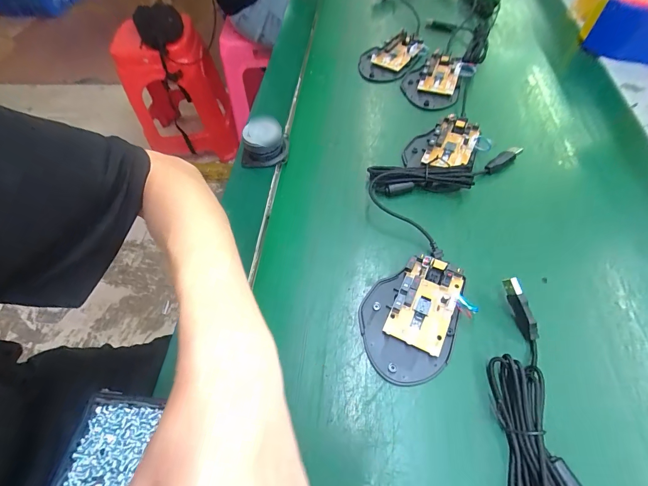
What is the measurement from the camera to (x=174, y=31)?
98.2cm

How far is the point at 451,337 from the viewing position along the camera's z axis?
0.821 ft

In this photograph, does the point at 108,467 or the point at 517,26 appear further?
the point at 517,26

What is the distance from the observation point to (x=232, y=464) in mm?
151

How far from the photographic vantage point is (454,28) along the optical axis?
1.553ft

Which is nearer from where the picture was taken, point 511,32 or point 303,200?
point 511,32

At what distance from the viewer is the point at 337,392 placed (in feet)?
0.777

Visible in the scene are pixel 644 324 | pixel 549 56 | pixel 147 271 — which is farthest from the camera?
pixel 147 271

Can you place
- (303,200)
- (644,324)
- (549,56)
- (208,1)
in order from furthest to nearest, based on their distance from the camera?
(208,1)
(303,200)
(549,56)
(644,324)

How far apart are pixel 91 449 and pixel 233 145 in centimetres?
121.2

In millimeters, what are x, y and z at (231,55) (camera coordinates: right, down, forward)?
(-285, -577, 1009)

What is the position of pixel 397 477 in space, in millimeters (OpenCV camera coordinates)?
(47, 148, 208)

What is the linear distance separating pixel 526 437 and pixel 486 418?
1.02 inches

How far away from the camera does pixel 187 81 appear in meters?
1.042

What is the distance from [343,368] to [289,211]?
0.622 metres

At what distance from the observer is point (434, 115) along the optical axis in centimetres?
38.5

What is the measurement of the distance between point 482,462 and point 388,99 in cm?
37.8

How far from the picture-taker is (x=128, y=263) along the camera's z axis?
1118 mm

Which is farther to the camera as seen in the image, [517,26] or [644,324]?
[517,26]

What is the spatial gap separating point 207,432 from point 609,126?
601 mm

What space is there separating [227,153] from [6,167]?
117.2cm

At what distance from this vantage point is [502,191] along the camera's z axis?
0.327 metres

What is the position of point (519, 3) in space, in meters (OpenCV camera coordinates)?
(0.314, -0.385, 0.529)
